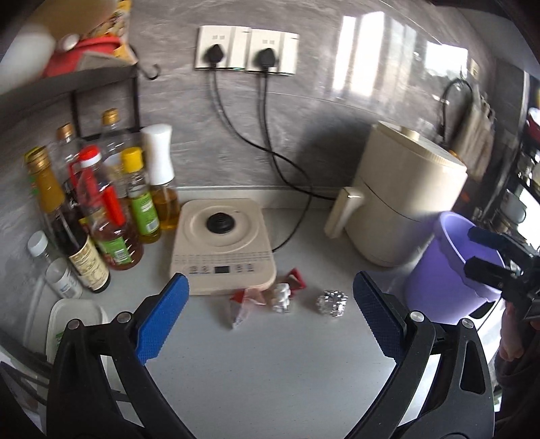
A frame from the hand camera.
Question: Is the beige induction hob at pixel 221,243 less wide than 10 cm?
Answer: no

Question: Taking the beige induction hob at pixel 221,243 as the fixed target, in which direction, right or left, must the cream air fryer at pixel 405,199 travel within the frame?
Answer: left

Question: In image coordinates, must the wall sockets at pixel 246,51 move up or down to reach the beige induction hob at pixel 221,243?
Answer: down

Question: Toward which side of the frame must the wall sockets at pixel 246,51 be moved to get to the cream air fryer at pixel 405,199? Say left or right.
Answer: right

